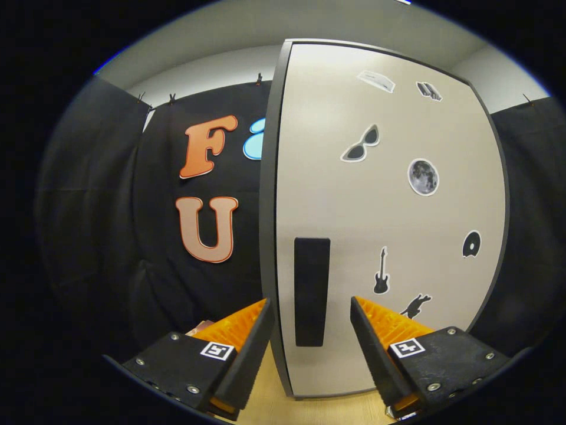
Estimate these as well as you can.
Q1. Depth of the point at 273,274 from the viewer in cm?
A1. 19.1

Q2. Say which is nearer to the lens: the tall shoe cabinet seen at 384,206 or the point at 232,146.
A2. tall shoe cabinet seen at 384,206

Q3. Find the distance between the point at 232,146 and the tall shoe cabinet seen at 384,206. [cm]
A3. 76.1

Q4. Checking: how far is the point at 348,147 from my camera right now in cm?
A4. 18.0

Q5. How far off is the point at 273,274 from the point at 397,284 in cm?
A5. 14.1

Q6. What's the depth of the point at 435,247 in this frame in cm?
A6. 17.1

